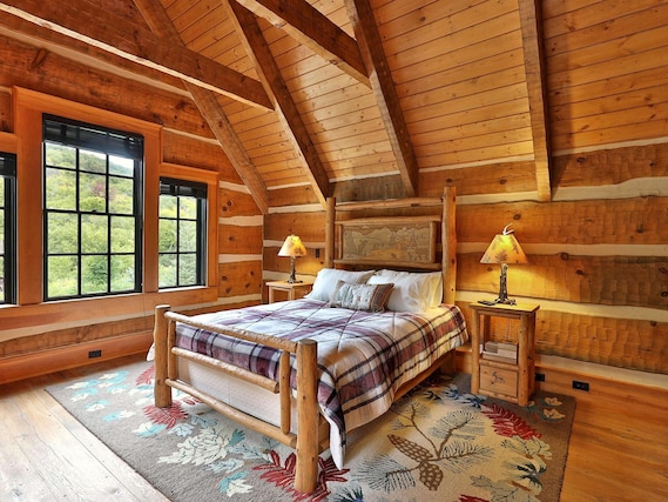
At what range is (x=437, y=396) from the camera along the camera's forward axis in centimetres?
303

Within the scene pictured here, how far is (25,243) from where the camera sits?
3138 mm

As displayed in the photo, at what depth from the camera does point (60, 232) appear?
3454 millimetres

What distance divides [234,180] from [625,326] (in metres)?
4.44

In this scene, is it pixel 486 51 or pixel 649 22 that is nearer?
pixel 649 22

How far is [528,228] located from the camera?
133 inches

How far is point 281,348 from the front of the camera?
199 centimetres

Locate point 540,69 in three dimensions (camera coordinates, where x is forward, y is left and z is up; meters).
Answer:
(2.50, -1.37, 1.21)

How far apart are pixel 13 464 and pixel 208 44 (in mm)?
4023

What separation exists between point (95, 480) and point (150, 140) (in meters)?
3.30

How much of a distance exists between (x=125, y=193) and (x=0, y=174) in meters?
1.05

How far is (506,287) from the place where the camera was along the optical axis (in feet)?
11.0

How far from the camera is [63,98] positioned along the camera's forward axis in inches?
131

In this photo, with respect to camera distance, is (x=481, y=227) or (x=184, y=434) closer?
(x=184, y=434)

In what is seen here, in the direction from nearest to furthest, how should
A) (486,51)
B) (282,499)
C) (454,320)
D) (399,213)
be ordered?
(282,499) → (486,51) → (454,320) → (399,213)

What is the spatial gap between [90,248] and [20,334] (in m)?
0.96

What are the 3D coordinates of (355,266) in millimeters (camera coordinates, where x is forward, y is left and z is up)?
(4472, -251, -185)

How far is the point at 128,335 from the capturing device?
12.8 feet

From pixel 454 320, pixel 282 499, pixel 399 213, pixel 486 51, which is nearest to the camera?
pixel 282 499

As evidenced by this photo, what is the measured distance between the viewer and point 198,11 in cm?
372

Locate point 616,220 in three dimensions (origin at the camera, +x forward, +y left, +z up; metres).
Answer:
(3.00, -2.25, 0.24)

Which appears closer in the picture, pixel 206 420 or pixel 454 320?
pixel 206 420

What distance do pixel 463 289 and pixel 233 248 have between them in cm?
300
